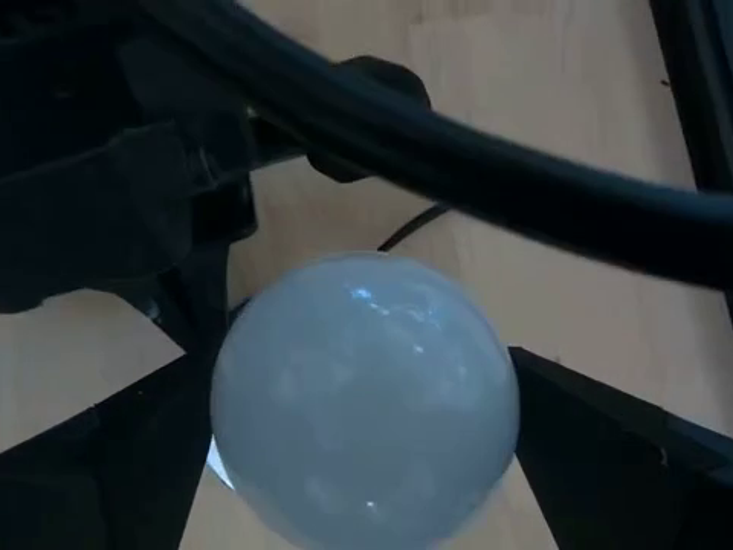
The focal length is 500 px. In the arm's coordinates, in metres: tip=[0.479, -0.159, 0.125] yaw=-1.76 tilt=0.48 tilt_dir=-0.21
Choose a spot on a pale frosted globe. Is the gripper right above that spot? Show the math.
Pale frosted globe: at (367, 384)
Going straight down, the gripper lands at: (356, 361)
Gap right in the image ≈ 0.000 m
Gap up in the image ≈ -0.003 m
Image right, in the arm's axes = (cos(yaw), sin(yaw)) = (cos(-1.76), sin(-1.76)) = (-0.188, -0.982)
Image up, in the arm's axes = (-sin(yaw), cos(yaw)) = (0.982, -0.188)
Move = gap right × image right + gap up × image up = 0.000 × (-0.188, -0.982) + (-0.003) × (0.982, -0.188) = (-0.003, 0.001) m
Target = tip + move = (0.479, -0.159) + (-0.003, 0.001) = (0.476, -0.158) m
Length of the move = √((-0.003)² + 0.001²) = 0.003 m
Lined up (within 0.02 m)? 0.003 < 0.02, so yes
